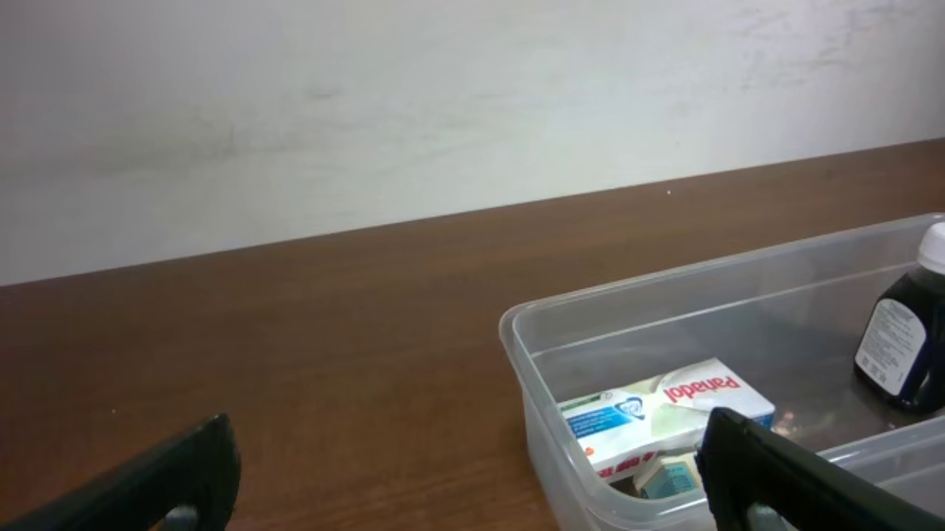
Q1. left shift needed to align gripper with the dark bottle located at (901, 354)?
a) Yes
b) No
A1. b

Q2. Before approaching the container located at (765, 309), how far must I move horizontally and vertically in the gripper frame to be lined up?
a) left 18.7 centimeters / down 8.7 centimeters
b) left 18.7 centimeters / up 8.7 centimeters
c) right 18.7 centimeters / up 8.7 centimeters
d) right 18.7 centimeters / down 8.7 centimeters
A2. d

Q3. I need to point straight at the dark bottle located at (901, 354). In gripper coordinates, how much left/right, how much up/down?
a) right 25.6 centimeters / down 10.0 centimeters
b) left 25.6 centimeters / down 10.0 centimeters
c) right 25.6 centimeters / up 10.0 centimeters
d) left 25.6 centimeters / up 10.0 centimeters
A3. a

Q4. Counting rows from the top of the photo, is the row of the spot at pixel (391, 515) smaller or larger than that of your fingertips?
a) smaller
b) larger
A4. b

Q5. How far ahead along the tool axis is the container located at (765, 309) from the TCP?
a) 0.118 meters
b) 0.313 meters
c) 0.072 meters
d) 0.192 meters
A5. d

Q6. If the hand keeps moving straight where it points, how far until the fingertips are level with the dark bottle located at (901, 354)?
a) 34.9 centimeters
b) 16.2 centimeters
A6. b

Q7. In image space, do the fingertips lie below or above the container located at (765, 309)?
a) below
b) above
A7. a

